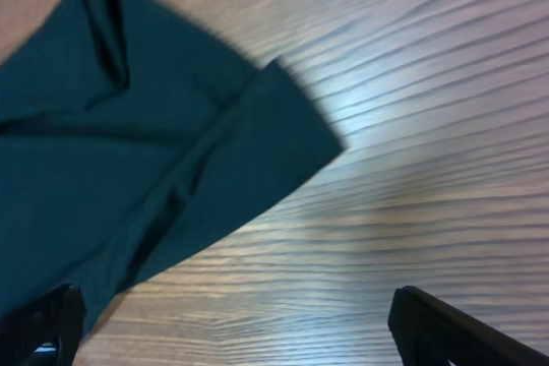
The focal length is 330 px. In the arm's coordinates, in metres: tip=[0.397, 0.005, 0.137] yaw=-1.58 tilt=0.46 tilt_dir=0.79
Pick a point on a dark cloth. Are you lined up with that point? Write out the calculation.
Dark cloth: pixel (125, 142)
Where the gripper would land: (307, 209)
Error right in the picture ≈ -0.157 m
Error up in the picture ≈ 0.046 m
Picture right, in the arm's axes = (cos(yaw), sin(yaw)) = (cos(-1.58), sin(-1.58)) = (-0.009, -1.000)
Picture up, in the arm's axes = (-sin(yaw), cos(yaw)) = (1.000, -0.009)
Move = error right * picture right + error up * picture up = -0.157 * (-0.009, -1.000) + 0.046 * (1.000, -0.009) = (0.047, 0.157) m
Target = tip + move = (0.397, 0.005) + (0.047, 0.157) = (0.444, 0.162) m
Length of the move = sqrt(0.047^2 + 0.157^2) = 0.164 m
Lined up (within 0.02 m)? 0.164 >= 0.02, so no
